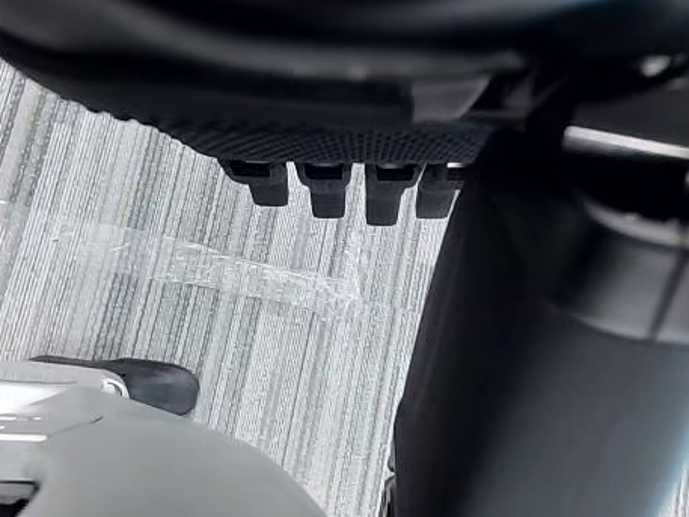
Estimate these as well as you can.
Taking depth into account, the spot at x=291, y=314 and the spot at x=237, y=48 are 571 millimeters apart.
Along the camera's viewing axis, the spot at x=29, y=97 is 538 millimeters out.
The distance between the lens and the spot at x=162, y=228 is 564 millimeters.
